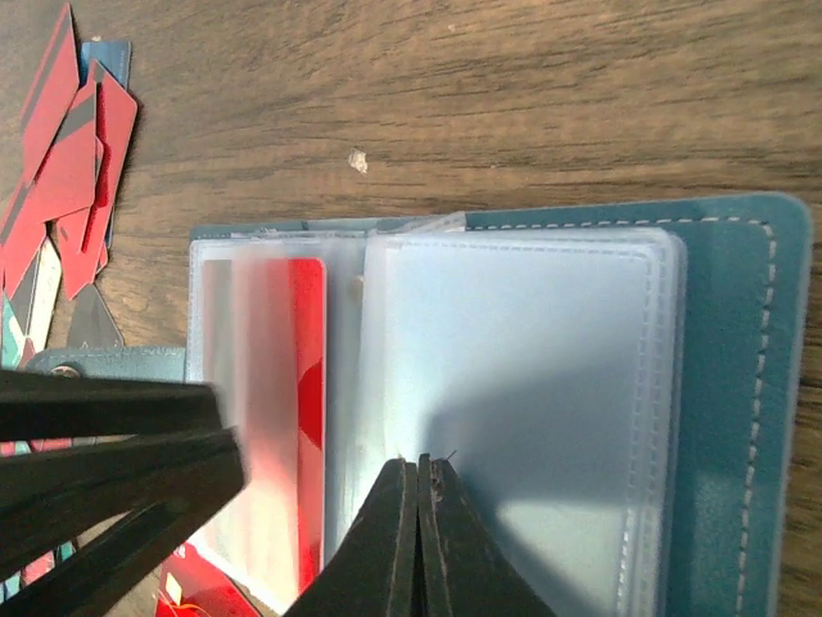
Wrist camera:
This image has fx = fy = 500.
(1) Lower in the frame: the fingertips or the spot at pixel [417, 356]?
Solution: the fingertips
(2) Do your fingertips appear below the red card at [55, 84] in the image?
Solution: yes
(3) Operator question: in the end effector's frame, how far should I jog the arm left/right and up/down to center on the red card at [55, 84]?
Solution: left: 18.2 centimetres, up: 6.8 centimetres
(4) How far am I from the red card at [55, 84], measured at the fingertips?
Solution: 27.8 centimetres
